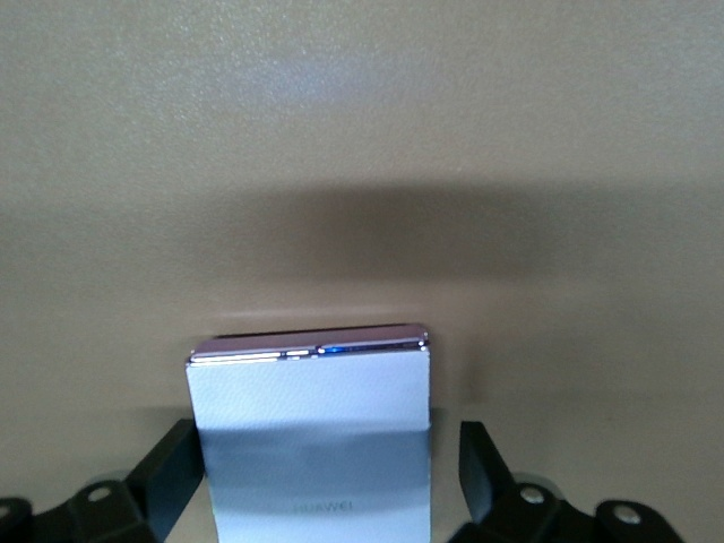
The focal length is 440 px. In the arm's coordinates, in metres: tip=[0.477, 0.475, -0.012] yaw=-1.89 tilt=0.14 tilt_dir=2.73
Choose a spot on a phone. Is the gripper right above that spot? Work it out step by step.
Phone: pixel (308, 430)
Where the gripper would land: (336, 432)
Offset right in the image: about -0.007 m
Offset up in the image: about 0.016 m
Image right, in the arm's axes = (cos(yaw), sin(yaw)) = (cos(-1.89), sin(-1.89)) = (-0.314, -0.949)
Image up, in the arm's axes = (-sin(yaw), cos(yaw)) = (0.949, -0.314)
Move = offset right * image right + offset up * image up = -0.007 * (-0.314, -0.949) + 0.016 * (0.949, -0.314) = (0.017, 0.002) m
New position = tip + move = (0.477, 0.475) + (0.017, 0.002) = (0.494, 0.477) m
Distance to move = sqrt(0.017^2 + 0.002^2) = 0.017 m
Lined up (within 0.02 m)? 0.017 < 0.02, so yes
